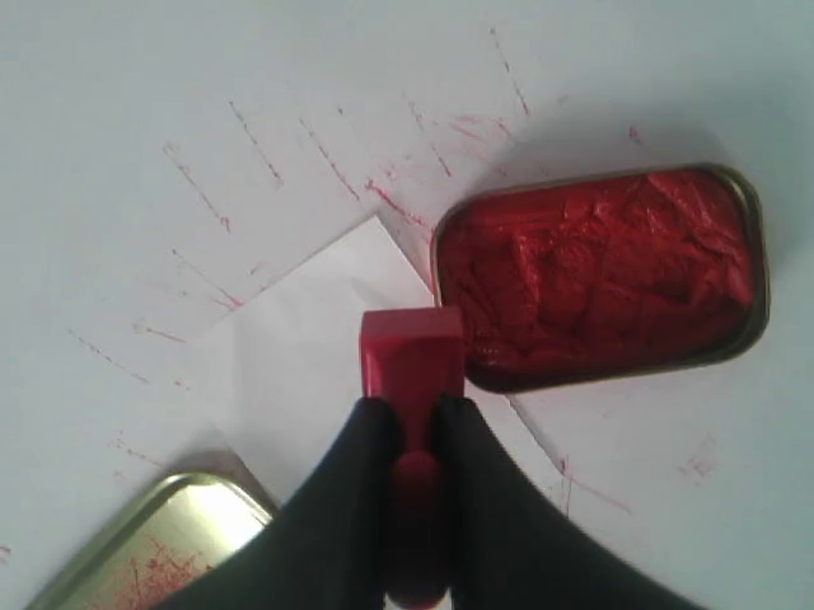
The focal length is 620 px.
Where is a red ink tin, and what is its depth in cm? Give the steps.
Location: (604, 272)
Opposite edges: (441, 301), (766, 253)
Size in pixels = sqrt((766 - 441)^2 + (301 - 253)^2) = 329 px
Actual size ≈ 13.3 cm
Distance = focal length * actual size / size in pixels = 620 * 13.3 / 329 = 25.1 cm
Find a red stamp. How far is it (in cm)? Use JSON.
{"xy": [410, 369], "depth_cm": 11.1}
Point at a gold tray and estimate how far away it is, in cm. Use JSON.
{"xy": [154, 553], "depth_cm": 26.7}
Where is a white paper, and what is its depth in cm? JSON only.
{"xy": [307, 369], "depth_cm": 26.6}
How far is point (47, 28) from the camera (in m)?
0.25
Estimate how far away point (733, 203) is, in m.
0.26
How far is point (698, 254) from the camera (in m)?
0.26
